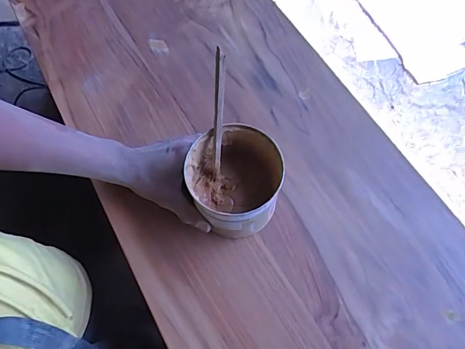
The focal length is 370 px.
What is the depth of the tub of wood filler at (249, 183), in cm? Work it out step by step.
Opposite edges: (233, 122), (233, 238)
Actual size: about 13.7 cm
Apparent size = 238 - 122 = 116 px
Depth = focal length * actual size / apparent size = 370 * 13.7 / 116 = 43.7 cm
